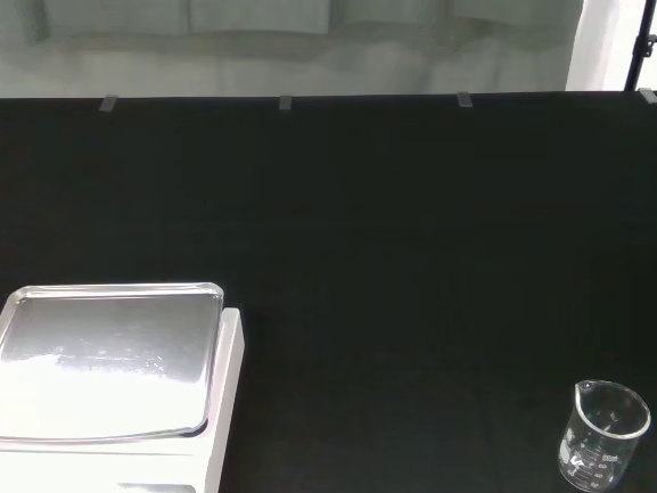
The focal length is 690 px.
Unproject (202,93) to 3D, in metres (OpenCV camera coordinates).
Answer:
(-0.232, -0.281, 1.288)

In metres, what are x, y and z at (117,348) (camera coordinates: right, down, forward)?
(-0.176, 0.086, 0.585)

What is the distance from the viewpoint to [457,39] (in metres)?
1.27

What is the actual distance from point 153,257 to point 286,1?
0.61 m

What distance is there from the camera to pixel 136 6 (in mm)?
1170

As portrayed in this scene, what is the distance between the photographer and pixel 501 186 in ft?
2.89

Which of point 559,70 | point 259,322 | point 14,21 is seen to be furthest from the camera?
point 559,70

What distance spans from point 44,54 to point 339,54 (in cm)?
51.1

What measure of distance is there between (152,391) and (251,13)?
82.5 centimetres

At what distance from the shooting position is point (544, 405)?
61.6cm

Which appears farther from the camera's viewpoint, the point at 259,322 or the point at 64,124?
the point at 64,124

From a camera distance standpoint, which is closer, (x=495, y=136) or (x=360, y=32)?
(x=495, y=136)

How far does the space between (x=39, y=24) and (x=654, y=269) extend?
102.0 centimetres

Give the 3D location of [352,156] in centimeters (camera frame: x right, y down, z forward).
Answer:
(3.2, -12.1, 93.6)

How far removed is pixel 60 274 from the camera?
0.75 m

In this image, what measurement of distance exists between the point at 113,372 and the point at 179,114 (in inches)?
21.44

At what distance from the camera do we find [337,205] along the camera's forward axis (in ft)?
2.79

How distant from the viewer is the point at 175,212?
2.740 ft

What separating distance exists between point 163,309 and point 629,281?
1.584 feet

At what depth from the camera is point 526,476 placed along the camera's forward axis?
22.13 inches

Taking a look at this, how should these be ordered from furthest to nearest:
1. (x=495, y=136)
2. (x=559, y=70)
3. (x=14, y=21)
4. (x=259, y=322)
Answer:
(x=559, y=70) → (x=14, y=21) → (x=495, y=136) → (x=259, y=322)

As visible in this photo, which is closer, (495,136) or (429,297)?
(429,297)

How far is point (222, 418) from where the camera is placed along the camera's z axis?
562 mm
